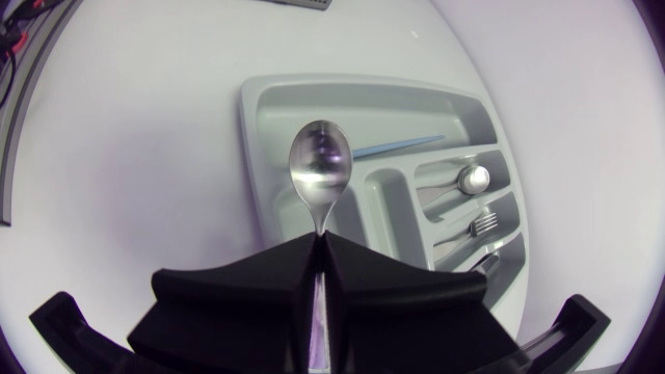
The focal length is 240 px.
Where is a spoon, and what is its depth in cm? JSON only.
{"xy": [319, 156], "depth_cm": 10.2}
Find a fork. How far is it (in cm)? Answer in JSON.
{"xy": [485, 222], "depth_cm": 28.7}
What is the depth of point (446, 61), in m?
0.417
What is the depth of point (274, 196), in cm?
15.2
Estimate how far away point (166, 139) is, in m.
0.160
